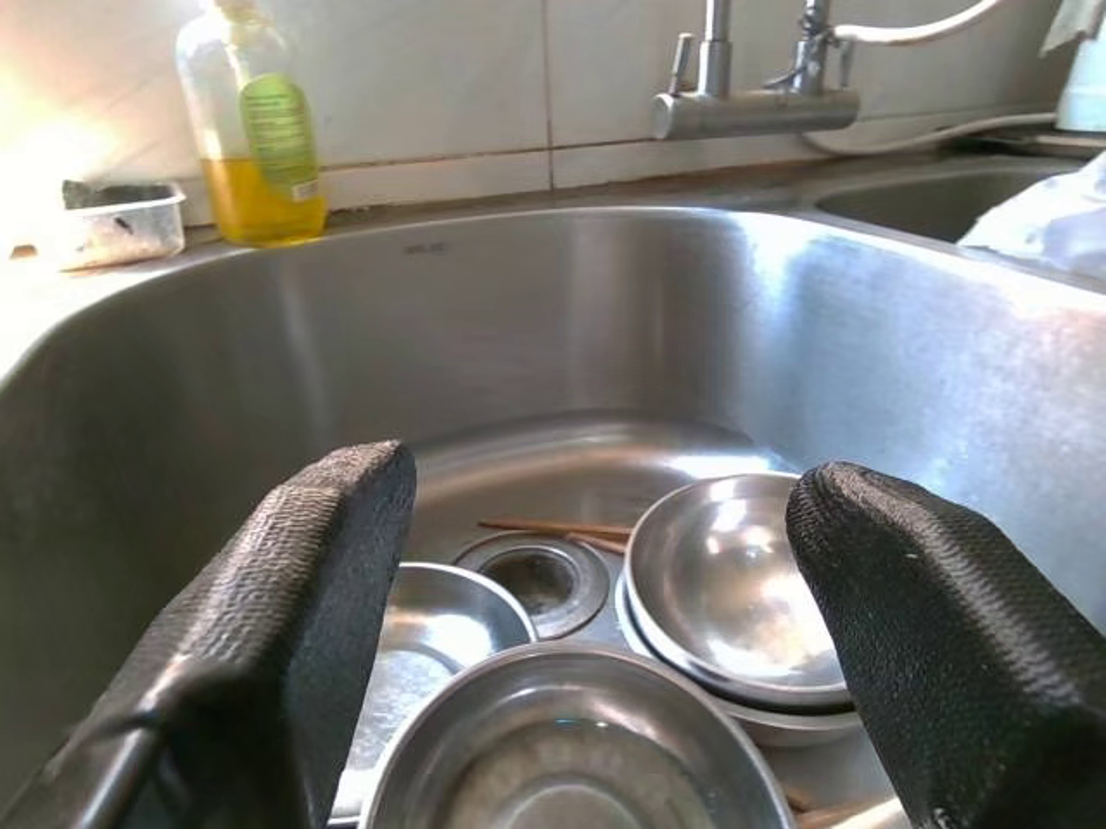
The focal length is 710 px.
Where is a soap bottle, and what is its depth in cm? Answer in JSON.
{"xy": [247, 107], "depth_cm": 40.8}
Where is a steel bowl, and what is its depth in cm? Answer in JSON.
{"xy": [723, 605], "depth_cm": 37.1}
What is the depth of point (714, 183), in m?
0.56
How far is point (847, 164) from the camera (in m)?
0.62
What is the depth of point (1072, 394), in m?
0.31
